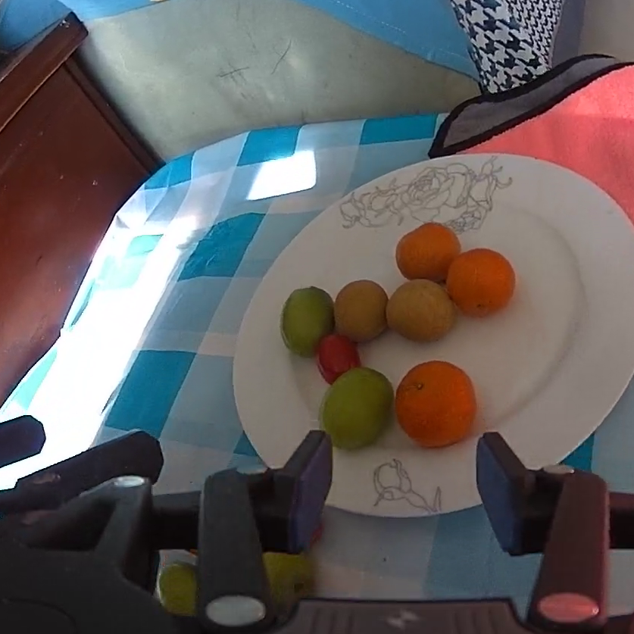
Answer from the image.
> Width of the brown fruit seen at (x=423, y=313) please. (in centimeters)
2.9 centimeters
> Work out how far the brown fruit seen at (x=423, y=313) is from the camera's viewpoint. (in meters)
0.245 meters
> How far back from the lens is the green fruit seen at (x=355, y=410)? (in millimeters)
225 millimeters
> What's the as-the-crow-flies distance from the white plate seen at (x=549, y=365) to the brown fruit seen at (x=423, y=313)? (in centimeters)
5.9 centimeters
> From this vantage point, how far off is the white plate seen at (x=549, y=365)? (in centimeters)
22.5 centimeters
